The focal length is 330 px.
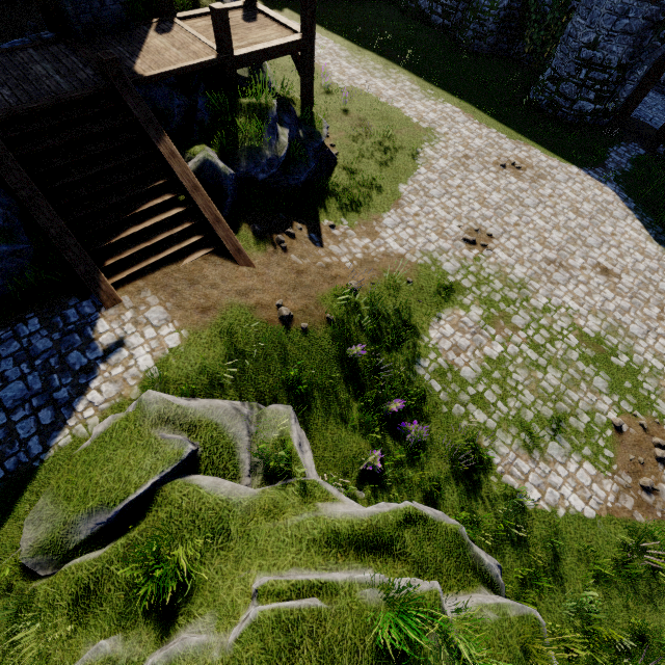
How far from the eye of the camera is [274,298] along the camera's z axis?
837 centimetres

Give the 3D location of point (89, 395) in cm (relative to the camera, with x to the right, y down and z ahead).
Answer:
(-454, 118, 623)

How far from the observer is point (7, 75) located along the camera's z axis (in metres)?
7.72

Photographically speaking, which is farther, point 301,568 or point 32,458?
point 32,458

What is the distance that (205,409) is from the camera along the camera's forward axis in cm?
612

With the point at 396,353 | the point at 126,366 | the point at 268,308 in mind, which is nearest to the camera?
the point at 126,366

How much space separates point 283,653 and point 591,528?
7.43m

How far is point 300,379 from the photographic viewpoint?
7801mm

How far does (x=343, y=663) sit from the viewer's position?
427 cm

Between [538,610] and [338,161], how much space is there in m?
15.1

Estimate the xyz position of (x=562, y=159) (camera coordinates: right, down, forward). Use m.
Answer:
(10.82, -8.13, 15.62)

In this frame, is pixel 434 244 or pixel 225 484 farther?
pixel 434 244

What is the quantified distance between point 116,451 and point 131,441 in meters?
0.24

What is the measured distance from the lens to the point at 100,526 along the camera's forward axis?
4.89m

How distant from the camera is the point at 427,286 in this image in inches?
427

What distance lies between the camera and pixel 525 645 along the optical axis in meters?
5.33

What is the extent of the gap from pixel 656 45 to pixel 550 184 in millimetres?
8476

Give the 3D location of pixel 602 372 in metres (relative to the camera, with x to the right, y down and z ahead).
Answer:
(7.91, 1.17, 9.76)

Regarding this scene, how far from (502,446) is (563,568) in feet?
8.64

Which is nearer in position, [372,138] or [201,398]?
[201,398]

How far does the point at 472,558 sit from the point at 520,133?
61.3 ft

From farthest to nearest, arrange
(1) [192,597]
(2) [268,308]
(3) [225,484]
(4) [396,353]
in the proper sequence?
(4) [396,353], (2) [268,308], (3) [225,484], (1) [192,597]

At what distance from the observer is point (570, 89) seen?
17094 mm
